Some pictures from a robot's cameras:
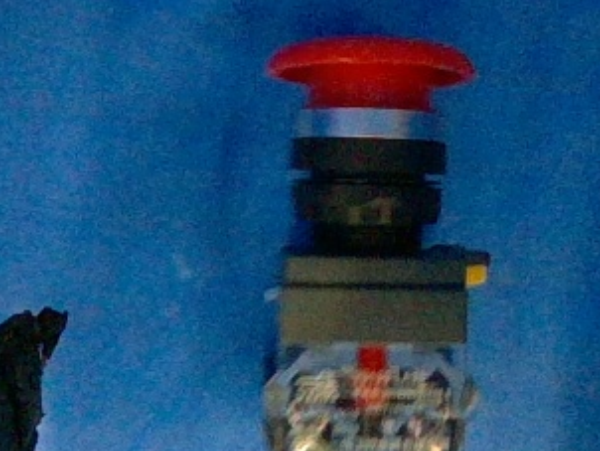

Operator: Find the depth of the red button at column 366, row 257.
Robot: 0.154m
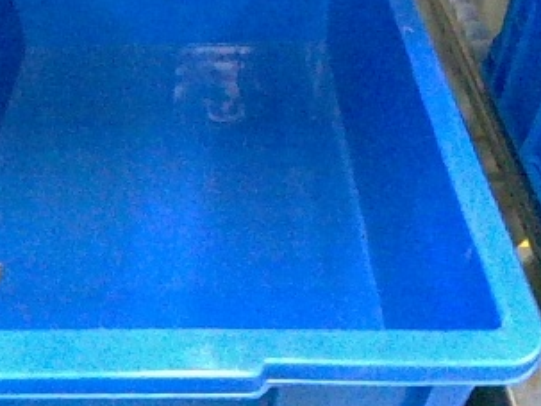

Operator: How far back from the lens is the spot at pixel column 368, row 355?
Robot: 0.290m
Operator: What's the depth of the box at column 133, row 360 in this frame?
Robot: 0.284m
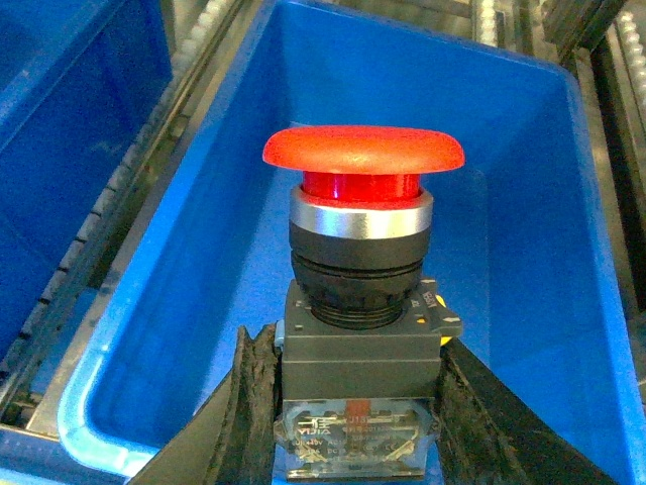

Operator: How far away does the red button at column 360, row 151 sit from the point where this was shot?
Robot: 0.068m
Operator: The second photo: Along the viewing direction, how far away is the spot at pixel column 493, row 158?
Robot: 0.595m
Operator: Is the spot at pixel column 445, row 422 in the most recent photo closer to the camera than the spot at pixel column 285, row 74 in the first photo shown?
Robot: yes
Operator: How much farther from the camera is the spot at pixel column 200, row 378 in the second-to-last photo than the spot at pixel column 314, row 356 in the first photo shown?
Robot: 0.129m
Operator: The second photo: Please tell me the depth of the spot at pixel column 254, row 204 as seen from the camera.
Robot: 0.585m
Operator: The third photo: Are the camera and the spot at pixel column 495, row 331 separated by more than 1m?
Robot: no
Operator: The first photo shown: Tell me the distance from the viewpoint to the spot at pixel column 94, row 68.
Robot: 0.172m
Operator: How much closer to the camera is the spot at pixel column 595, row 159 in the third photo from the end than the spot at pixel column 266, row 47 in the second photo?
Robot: 0.570m
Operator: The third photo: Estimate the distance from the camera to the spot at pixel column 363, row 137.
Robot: 0.070m
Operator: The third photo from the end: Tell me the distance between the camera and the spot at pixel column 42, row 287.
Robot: 0.169m
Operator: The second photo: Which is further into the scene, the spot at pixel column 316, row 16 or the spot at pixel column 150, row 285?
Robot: the spot at pixel column 316, row 16
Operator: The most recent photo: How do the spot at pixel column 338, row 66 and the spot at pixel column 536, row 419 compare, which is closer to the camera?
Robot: the spot at pixel column 536, row 419
